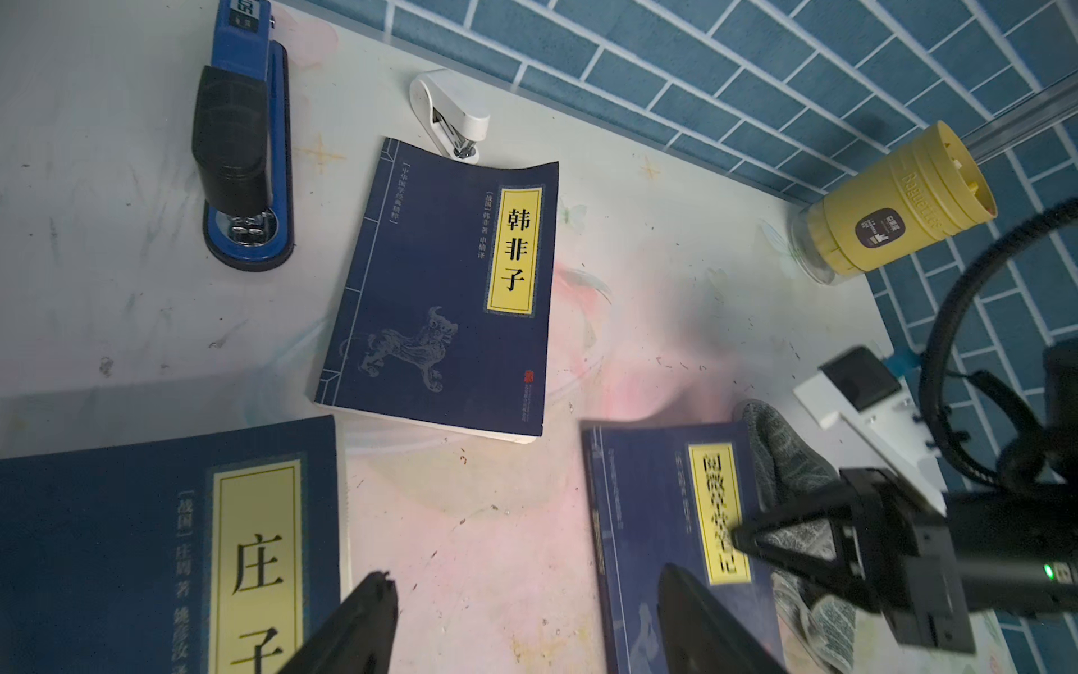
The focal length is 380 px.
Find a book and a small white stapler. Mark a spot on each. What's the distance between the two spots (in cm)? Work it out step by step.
Book: at (435, 354), depth ≈ 23.3 cm
Small white stapler: at (447, 106), depth ≈ 26.6 cm
Gap in the image plane ≈ 16.4 cm
Depth gap = 26.6 - 23.3 = 3.3 cm
Total distance = sqrt(gap in the image plane^2 + depth gap^2) = sqrt(16.4^2 + 3.3^2) = 16.7 cm
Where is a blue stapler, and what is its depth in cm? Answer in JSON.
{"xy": [241, 136], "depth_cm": 17.1}
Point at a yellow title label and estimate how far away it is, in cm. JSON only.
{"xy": [713, 457], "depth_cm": 28.2}
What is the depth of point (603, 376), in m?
0.298
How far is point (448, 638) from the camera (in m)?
0.202
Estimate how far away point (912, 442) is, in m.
0.208
